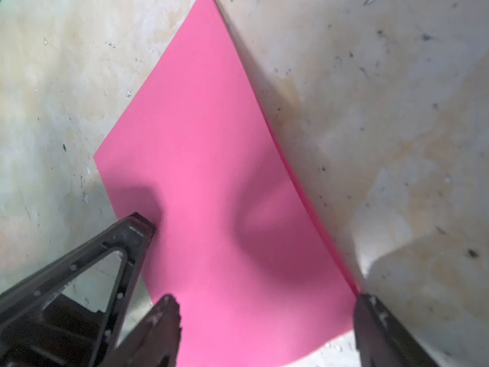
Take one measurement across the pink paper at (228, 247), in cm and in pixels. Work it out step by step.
Actual size ≈ 15.3 cm
Opposite edges: (146, 81), (285, 364)
Apparent size = √((285 - 146)² + (364 - 81)²) = 315 px
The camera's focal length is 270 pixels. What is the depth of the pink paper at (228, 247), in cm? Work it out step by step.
Distance = focal length × actual size / apparent size = 270 × 15.3 / 315 = 13.1 cm
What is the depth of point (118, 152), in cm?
17.8
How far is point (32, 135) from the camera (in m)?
0.261
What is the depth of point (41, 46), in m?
0.226
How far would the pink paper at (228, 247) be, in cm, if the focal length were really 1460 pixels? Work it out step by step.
Distance = focal length × actual size / apparent size = 1460 × 15.3 / 315 = 70.9 cm
